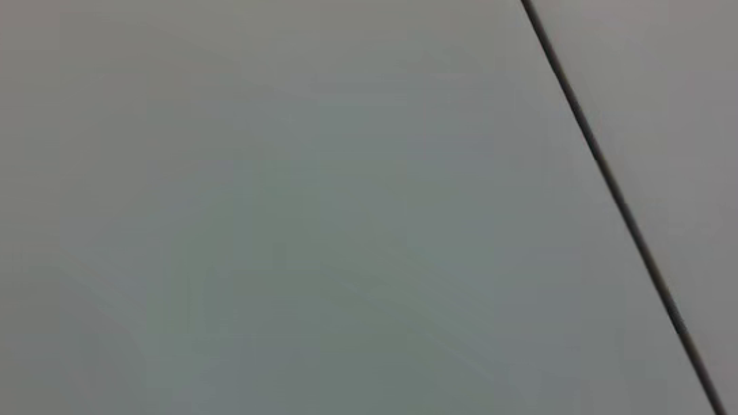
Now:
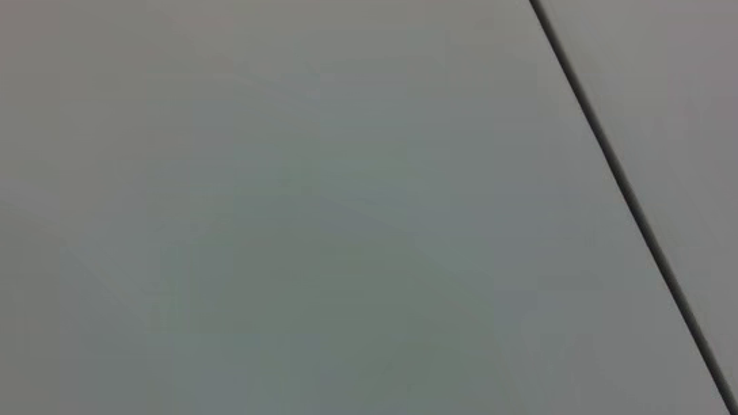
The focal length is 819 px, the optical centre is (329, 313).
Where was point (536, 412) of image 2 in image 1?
out of view
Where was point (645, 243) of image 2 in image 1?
[681, 345]
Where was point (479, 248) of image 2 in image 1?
[515, 344]
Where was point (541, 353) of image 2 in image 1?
out of view
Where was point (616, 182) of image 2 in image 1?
[653, 283]
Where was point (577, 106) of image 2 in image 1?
[615, 208]
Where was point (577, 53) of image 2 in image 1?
[616, 156]
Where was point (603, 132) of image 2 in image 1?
[640, 233]
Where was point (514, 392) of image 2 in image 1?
out of view
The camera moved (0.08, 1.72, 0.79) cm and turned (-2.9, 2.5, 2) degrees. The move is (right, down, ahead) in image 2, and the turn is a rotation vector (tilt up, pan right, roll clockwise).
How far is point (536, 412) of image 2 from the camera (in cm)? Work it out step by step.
Same point in image 1: out of view, so can't triangulate
Depth by eye ≈ 28.4 cm
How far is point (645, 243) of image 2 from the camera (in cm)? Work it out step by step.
Same point in image 1: (681, 345)
Lens distortion: small
With the camera's turn undone = (681, 345) rotated by (2.9, -2.5, -2) degrees = (639, 292)
Shift in y = 292 - 243 = 49 px
Pixels from centre = 292 - 313 = -21 px
Depth = (focal length * move down - pixels from centre * move ahead) / shift = (819 * 1.72 - (-21) * 0.79) / 49 = (1408.68 - (-16.59)) / 49 = 1425.27 / 49 = 29.1 cm
